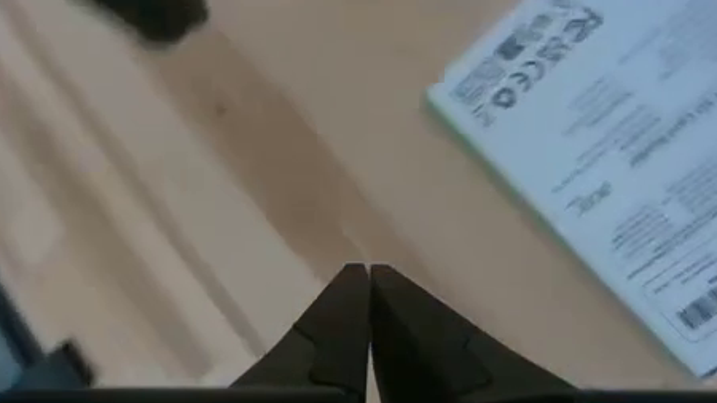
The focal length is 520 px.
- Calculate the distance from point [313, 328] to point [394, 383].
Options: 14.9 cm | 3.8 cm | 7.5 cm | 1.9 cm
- 1.9 cm
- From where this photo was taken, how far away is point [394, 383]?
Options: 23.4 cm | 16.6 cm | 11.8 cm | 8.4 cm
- 8.4 cm
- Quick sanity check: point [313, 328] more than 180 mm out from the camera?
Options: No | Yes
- No
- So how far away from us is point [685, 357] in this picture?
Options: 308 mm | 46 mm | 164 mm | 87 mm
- 164 mm
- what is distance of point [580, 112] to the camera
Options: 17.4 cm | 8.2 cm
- 17.4 cm
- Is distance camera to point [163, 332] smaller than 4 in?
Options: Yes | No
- No
